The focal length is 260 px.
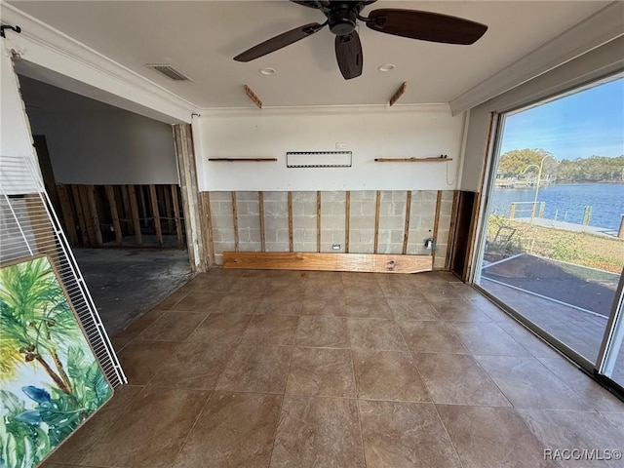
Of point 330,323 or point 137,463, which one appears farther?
point 330,323

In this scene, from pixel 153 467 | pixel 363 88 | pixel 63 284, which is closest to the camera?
pixel 153 467

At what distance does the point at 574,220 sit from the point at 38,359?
4282mm

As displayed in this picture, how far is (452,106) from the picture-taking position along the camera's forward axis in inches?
149

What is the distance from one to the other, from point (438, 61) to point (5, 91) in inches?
132

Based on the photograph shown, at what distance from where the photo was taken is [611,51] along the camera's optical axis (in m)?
1.88

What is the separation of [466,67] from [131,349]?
14.0 ft

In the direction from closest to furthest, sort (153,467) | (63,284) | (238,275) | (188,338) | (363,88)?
(153,467) → (63,284) → (188,338) → (363,88) → (238,275)

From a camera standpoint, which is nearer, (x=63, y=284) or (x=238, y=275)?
(x=63, y=284)

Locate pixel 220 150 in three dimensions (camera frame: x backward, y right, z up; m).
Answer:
(-4.32, -1.53, 1.40)

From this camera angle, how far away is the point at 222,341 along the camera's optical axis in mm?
2549

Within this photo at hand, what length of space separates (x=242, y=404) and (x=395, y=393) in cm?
114

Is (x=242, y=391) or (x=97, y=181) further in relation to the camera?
(x=97, y=181)

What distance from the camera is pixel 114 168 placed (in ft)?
17.8

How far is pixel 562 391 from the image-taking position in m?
1.95

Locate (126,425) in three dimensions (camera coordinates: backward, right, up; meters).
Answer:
(-1.70, -1.23, -1.27)

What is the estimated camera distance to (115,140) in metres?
5.29

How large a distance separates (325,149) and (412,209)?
1.76 metres

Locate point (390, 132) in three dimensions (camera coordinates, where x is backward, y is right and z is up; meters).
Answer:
(-4.08, 1.25, 1.62)

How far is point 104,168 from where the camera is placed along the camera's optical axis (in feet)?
17.9

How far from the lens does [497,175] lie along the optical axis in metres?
3.45

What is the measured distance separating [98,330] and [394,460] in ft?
7.32

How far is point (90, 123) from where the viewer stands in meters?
5.25
